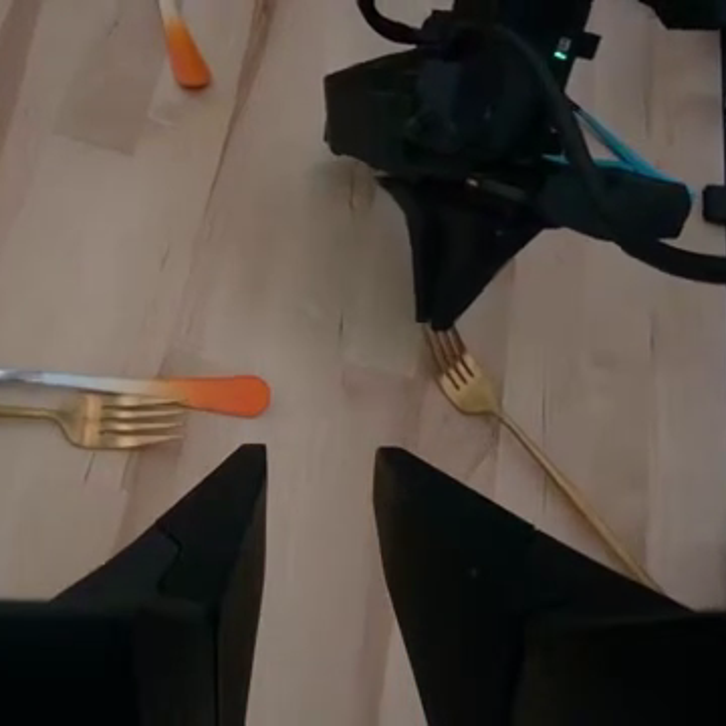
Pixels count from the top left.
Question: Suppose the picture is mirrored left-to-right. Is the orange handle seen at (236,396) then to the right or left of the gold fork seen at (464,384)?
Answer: right

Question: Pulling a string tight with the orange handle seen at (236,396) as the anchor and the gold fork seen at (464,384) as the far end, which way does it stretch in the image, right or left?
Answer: right

